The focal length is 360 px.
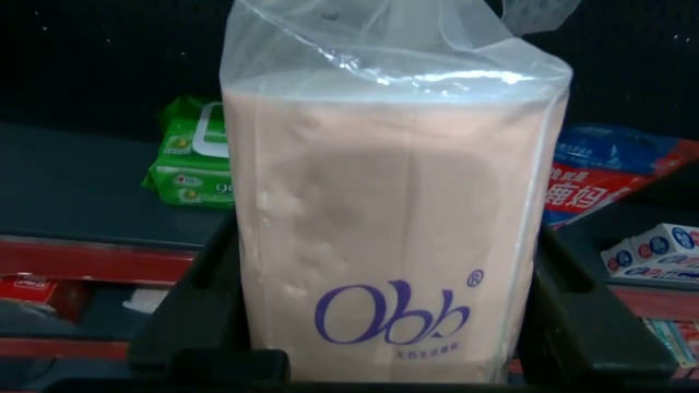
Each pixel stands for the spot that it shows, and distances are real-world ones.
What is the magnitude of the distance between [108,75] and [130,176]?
0.108 m

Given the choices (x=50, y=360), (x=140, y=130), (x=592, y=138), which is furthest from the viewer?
(x=50, y=360)

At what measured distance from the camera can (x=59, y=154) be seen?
39.8 centimetres

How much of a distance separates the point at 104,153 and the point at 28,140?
0.261 ft

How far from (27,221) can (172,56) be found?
8.45 inches

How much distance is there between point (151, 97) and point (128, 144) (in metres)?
0.070

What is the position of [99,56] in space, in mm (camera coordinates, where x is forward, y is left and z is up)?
(358, 248, 141)

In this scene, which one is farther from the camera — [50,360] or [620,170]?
[50,360]

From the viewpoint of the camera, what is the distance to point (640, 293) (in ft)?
1.503

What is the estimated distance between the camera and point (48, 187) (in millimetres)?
372

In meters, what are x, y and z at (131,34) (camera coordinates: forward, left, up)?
(0.342, 0.207, 0.156)

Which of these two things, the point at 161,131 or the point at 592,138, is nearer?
the point at 592,138

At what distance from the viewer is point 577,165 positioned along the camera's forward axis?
0.348 metres

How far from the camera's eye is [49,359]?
93.7 cm

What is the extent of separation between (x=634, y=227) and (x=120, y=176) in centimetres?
69.5

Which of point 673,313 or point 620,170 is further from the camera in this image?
point 673,313

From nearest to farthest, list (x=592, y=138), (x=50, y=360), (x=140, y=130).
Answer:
(x=592, y=138) < (x=140, y=130) < (x=50, y=360)

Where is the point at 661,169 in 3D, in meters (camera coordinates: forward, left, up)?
(0.351, -0.314, 0.026)

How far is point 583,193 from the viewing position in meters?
0.383

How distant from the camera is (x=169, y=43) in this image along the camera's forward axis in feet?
1.146

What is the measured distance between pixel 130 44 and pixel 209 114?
96mm

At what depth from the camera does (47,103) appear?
395 mm

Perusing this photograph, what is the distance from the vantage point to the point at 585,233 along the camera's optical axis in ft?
1.634
